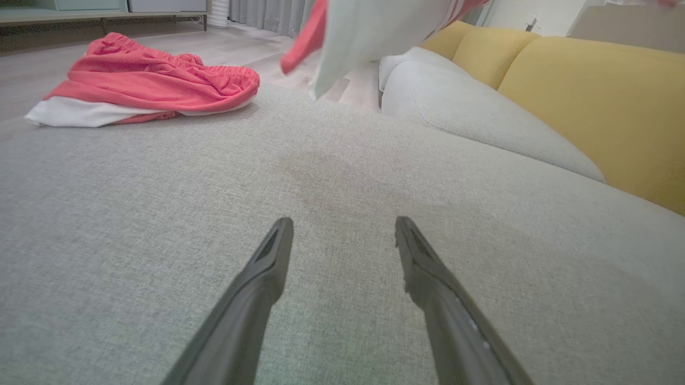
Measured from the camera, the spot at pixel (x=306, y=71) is 204 centimeters away.
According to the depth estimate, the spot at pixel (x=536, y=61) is 120 centimeters from the camera.
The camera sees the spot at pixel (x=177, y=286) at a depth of 14 centimeters.
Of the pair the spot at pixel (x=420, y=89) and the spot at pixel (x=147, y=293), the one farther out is the spot at pixel (x=420, y=89).
